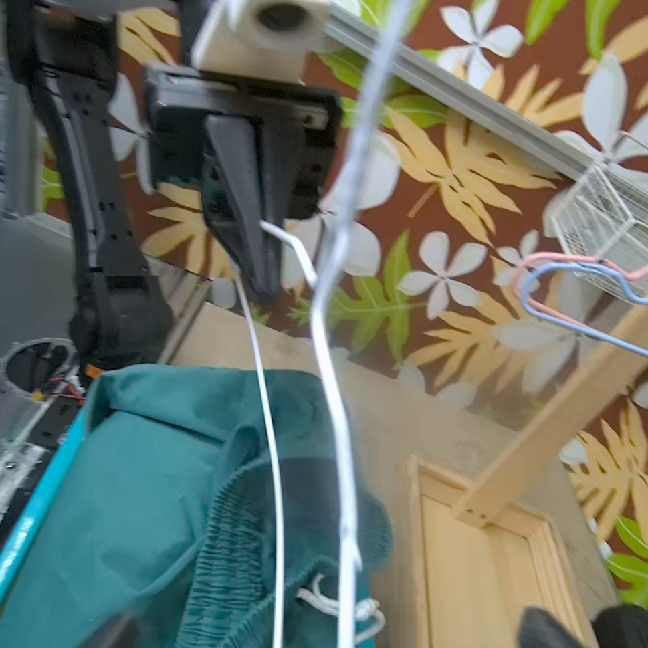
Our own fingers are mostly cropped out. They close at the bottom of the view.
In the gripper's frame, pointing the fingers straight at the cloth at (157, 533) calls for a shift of 0.108 metres to the left and 0.118 metres down.
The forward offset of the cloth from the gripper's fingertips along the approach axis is 0.149 metres.
